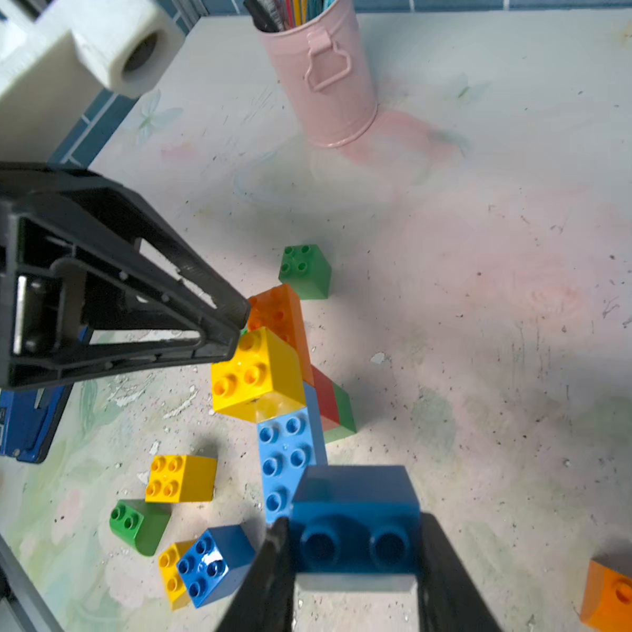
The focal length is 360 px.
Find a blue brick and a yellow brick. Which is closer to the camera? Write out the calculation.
Blue brick: at (213, 569), depth ≈ 23.8 cm
Yellow brick: at (255, 383), depth ≈ 16.2 cm
Compare the depths: 16.2 < 23.8
Closer: yellow brick
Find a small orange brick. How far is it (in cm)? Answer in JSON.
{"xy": [623, 606], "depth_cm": 18.0}
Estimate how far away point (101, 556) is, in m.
0.310
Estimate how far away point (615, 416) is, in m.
0.235
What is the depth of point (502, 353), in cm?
27.2
